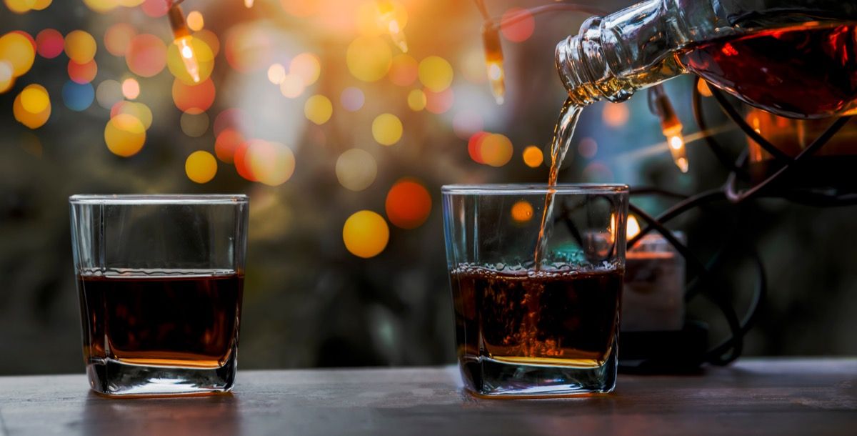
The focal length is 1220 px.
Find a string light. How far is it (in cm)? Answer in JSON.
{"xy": [669, 125], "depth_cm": 63.0}
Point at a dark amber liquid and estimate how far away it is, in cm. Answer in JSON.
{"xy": [536, 316], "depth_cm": 52.9}
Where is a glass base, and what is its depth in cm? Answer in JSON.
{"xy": [538, 379], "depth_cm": 53.0}
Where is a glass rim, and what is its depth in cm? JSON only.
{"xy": [535, 188], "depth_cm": 53.2}
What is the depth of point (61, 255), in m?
0.835
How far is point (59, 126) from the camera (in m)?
0.833
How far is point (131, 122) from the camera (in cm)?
83.5
